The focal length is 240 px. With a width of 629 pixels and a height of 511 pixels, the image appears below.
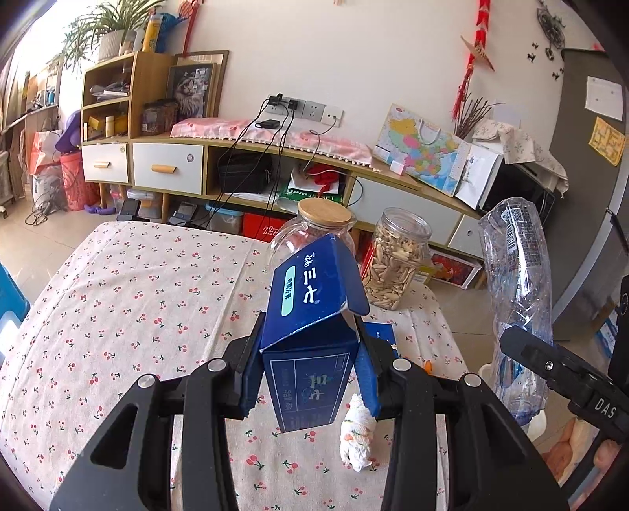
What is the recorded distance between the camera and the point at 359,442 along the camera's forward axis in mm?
192

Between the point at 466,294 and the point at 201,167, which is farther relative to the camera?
the point at 466,294

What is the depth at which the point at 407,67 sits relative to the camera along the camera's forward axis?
744mm

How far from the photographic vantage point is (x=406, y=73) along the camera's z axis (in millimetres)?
764

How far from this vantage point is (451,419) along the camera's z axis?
0.057 m

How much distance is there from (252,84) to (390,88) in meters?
0.607

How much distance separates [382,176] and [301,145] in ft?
1.006

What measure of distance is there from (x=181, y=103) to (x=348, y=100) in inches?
30.93

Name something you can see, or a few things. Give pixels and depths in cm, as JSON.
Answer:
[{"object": "seed jar", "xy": [397, 261], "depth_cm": 35.4}, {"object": "cherry-print table", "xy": [130, 298], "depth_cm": 29.0}, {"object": "blue carton", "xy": [310, 337], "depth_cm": 8.9}]

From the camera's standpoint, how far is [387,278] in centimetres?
37.6

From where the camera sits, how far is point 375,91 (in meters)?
0.840

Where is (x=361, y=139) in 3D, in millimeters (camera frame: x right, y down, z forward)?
(232, -541, 976)

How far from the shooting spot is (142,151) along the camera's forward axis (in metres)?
0.747

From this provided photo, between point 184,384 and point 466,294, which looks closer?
point 184,384

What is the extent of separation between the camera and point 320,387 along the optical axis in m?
0.107

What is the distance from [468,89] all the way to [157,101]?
4.703 feet

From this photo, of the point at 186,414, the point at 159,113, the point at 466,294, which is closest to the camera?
the point at 186,414

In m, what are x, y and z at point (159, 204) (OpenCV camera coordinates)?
(-0.683, -0.253, 0.929)
